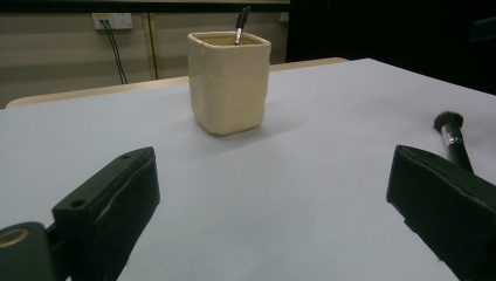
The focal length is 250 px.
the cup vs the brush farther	The brush.
